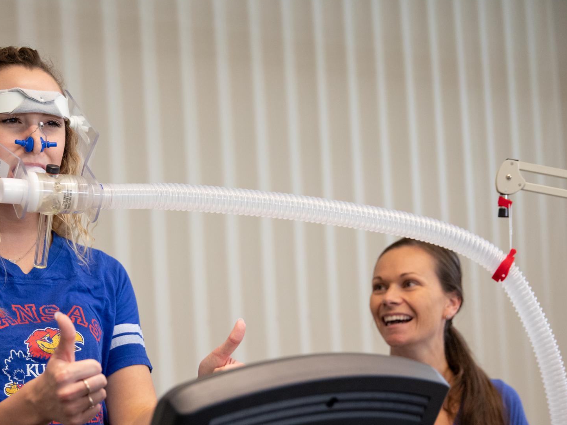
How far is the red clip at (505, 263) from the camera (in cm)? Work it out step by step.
Edges: (515, 249), (496, 281)
Real size ≈ 7.9 cm
Apparent size = √((515 − 496)² + (281 − 249)²) = 37 px
Focal length ≈ 750 px
Distance = focal length × real size / apparent size = 750 × 7.9 / 37 = 160.1 cm
